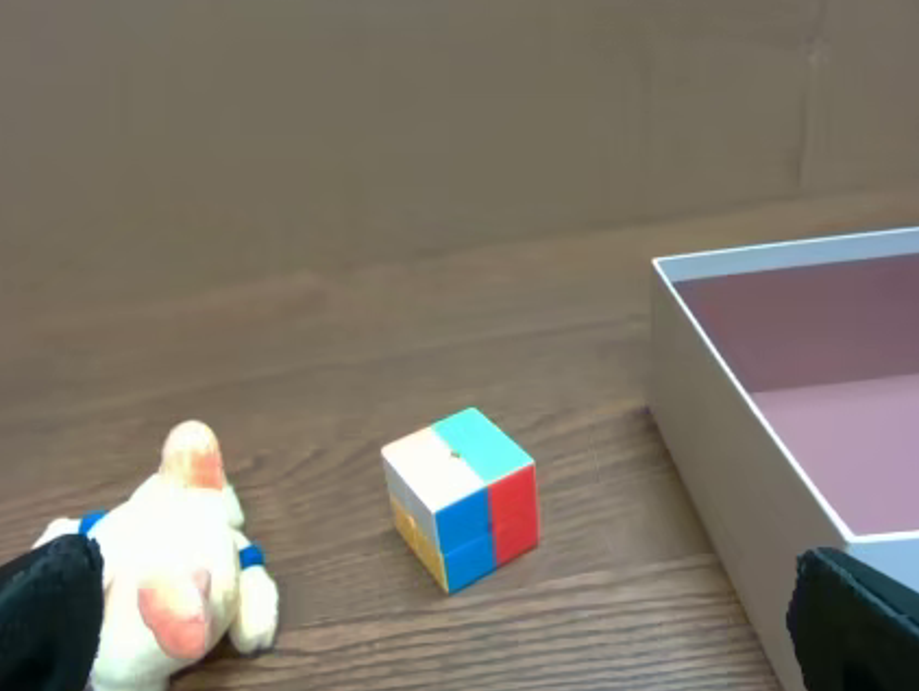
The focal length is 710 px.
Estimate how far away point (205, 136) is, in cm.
54.6
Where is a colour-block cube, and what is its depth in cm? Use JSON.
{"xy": [460, 471], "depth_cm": 29.1}
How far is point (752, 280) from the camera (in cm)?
36.1
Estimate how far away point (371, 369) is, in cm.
45.8
